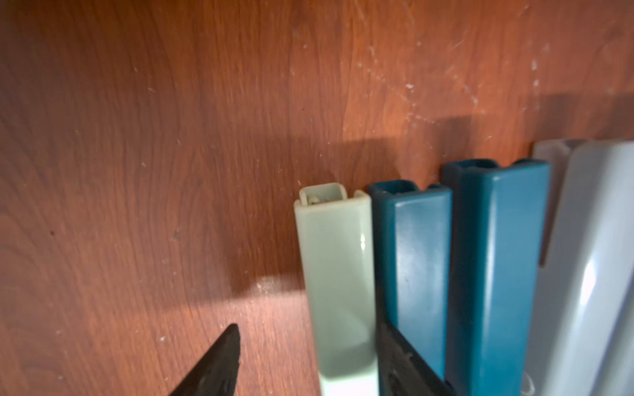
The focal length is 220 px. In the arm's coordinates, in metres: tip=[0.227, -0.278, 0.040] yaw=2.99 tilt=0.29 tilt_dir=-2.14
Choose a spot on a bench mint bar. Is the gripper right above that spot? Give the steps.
Bench mint bar: pixel (333, 266)
Spot straight below the gripper: (314, 325)
Gap right in the picture ≈ 0.006 m
Gap up in the picture ≈ 0.030 m
Picture right, in the arm's axes = (cos(yaw), sin(yaw)) = (cos(2.99), sin(2.99)) = (-0.989, 0.151)
Picture up, in the arm's axes = (-sin(yaw), cos(yaw)) = (-0.151, -0.989)
Move = gap right · picture right + gap up · picture up = 0.006 · (-0.989, 0.151) + 0.030 · (-0.151, -0.989) = (-0.010, -0.029) m
Target = tip + move = (0.227, -0.278) + (-0.010, -0.029) = (0.217, -0.307) m
Distance to move = √((-0.010)² + (-0.029)²) = 0.031 m
Lined up (within 0.02 m)? 0.031 ≥ 0.02, so no
